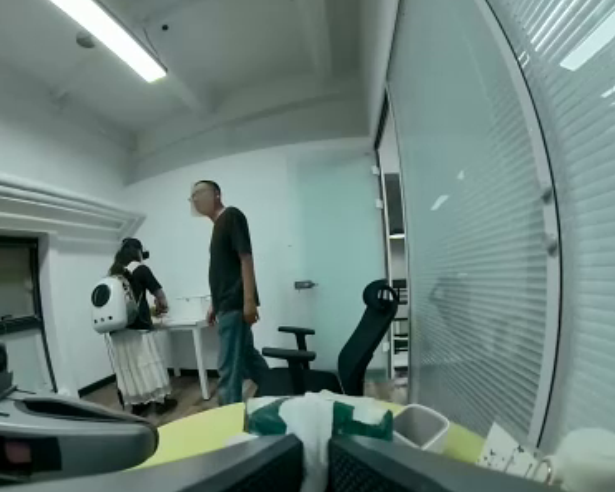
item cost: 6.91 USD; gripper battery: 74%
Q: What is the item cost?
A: 6.91 USD
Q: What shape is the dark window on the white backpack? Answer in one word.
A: Round
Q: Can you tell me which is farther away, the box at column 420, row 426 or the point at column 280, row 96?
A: I'd go with the point at column 280, row 96.
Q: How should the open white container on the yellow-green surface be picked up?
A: Grip it gently by its rim
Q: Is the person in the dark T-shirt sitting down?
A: No, they are standing
